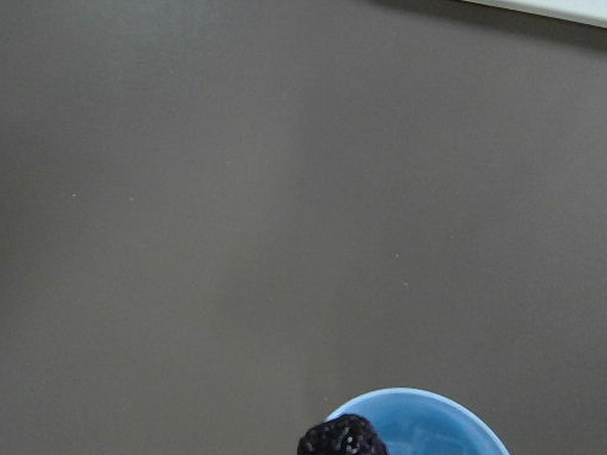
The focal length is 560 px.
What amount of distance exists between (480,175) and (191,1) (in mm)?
232

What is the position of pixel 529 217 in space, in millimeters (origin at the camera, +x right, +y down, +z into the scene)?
(116, -5, 287)

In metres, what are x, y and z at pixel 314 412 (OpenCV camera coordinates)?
(0.006, 0.094, 0.281)

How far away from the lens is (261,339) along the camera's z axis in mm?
300

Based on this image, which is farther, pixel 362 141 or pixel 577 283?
pixel 362 141

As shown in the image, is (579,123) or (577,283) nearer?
(577,283)

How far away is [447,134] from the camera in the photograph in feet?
1.024

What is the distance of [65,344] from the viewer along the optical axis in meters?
0.328

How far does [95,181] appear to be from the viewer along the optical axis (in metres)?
0.360

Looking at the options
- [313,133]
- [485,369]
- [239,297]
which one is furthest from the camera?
[313,133]

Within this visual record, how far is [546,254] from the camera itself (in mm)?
279

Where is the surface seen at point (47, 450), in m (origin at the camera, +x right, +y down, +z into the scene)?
(-0.143, 0.125, 0.310)

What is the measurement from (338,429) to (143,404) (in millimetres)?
183

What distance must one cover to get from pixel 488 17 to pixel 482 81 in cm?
4.3

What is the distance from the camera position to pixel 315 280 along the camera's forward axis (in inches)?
11.95

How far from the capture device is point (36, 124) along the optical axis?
1.268ft

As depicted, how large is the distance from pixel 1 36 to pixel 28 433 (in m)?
0.291

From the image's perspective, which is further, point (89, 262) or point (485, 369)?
point (89, 262)

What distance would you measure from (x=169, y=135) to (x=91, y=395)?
6.41 inches

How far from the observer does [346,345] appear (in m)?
0.288

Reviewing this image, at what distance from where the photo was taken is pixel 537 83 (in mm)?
309

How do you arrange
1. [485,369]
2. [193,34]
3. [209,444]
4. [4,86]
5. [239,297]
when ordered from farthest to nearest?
[4,86] → [193,34] → [239,297] → [209,444] → [485,369]

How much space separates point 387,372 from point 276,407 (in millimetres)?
60
